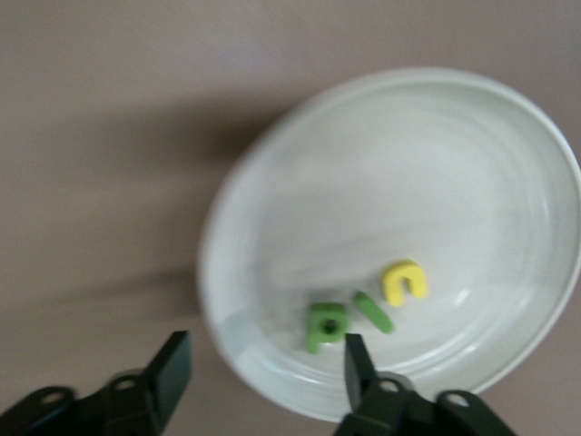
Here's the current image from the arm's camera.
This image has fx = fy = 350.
How should I move, left or right, to get my gripper in line with the dark green bar? right
In the tool frame, what is the left/right and up/down move toward the beige plate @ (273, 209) in centimeters? right: 0.1 centimeters, then up: 6.3 centimeters
how far ahead along the gripper direction is the beige plate
(in centimeters) ~2.3 centimeters
What is the depth gap between the gripper fingertips and the dark green bar, along the approach direction only in centimeters? ~3.8 centimeters
